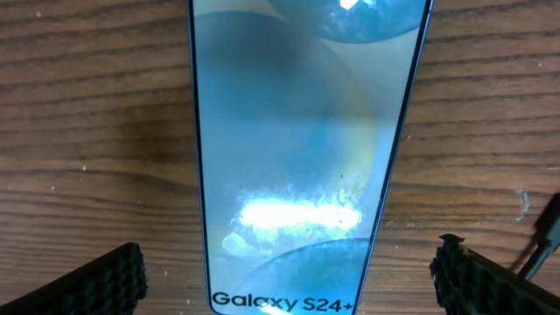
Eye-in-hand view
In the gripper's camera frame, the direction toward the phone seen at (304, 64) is up.
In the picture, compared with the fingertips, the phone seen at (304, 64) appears higher.
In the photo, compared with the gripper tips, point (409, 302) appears lower.
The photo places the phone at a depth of 93 millimetres.
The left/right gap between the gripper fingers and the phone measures 9 millimetres to the right.
